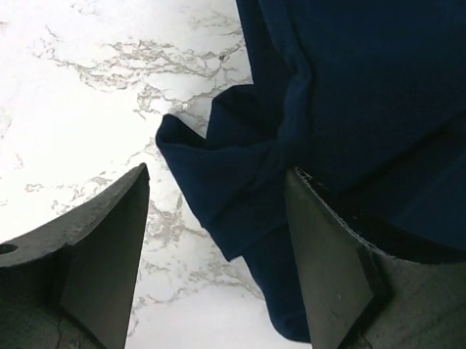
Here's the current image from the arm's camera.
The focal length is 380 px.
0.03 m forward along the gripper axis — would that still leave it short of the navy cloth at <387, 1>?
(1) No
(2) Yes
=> (2)
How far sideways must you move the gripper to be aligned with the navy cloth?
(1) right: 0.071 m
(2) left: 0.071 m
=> (1)
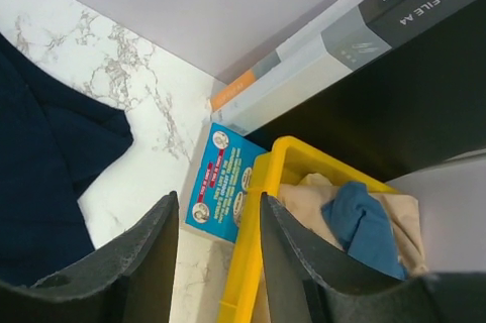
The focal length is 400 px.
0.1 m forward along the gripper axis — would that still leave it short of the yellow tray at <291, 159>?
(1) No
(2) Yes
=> (2)
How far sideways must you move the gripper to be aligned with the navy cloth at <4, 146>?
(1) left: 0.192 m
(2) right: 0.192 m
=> (1)
